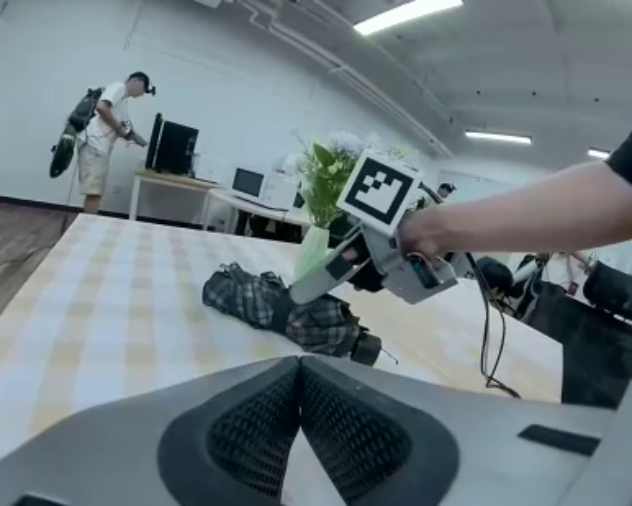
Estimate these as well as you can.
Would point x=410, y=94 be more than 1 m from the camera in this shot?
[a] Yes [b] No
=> [a]
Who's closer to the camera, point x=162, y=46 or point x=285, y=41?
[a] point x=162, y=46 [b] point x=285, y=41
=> [a]
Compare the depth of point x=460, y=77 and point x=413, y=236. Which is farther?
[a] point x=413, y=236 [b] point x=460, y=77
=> [b]
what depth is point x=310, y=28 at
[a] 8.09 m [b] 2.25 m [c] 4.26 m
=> [b]
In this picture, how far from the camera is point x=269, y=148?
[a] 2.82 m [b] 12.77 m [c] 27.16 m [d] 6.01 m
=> [a]
